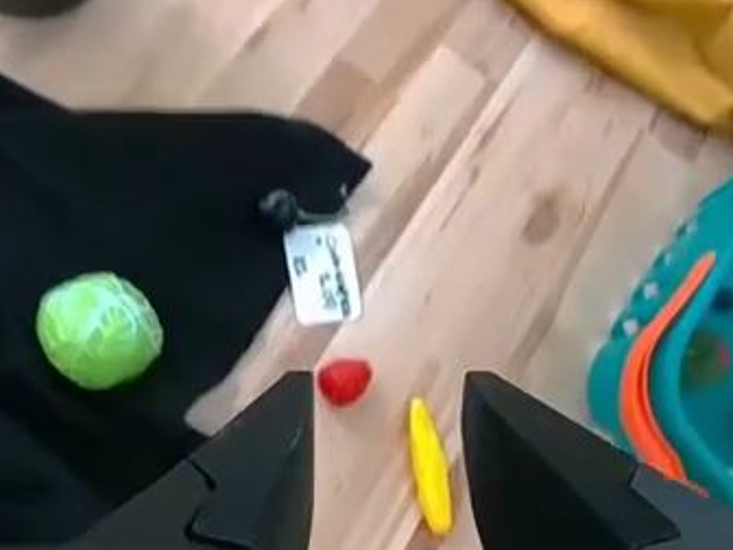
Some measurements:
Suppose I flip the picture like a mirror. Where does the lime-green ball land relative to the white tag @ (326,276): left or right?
right
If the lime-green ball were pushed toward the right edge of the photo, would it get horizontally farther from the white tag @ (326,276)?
no
